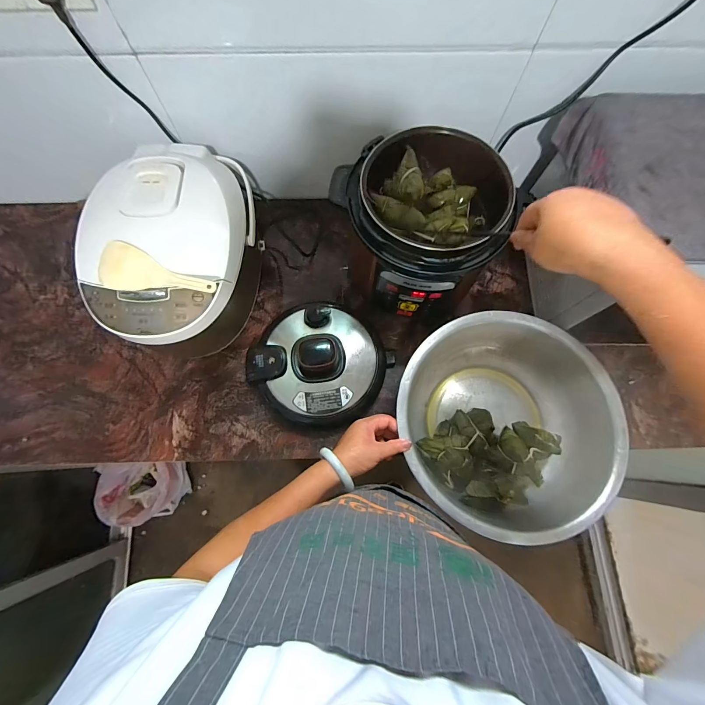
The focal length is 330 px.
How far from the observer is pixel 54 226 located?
692 millimetres

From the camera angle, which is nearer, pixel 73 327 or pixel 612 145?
pixel 612 145

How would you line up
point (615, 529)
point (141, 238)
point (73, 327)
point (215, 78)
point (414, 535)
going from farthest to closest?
1. point (615, 529)
2. point (73, 327)
3. point (215, 78)
4. point (141, 238)
5. point (414, 535)

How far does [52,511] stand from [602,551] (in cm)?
184.8

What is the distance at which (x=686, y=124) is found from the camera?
48.5cm

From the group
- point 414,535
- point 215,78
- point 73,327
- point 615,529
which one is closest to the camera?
point 414,535

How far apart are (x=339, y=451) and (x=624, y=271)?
0.381 m

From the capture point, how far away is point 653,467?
61.5 centimetres

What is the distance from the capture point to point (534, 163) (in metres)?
0.702

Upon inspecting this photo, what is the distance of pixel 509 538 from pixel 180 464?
3.782ft

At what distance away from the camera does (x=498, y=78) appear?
54.6 centimetres

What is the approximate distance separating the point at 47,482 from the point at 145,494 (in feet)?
0.919

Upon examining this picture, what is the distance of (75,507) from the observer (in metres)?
1.059

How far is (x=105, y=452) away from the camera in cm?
59.4

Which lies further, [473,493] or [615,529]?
[615,529]

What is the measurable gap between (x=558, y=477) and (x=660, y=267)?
1.473 ft

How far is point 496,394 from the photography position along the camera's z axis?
0.642 metres

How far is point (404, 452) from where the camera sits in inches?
19.75

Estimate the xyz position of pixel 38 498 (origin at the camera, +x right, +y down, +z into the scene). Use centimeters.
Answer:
(-93.5, 43.6, 94.8)

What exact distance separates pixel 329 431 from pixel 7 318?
72.0 centimetres

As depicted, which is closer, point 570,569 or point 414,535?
point 414,535

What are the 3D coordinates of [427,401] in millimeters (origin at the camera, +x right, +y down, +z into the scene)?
(147, 96, 639)

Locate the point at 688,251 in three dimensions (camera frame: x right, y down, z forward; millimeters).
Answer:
(436, -130, 431)
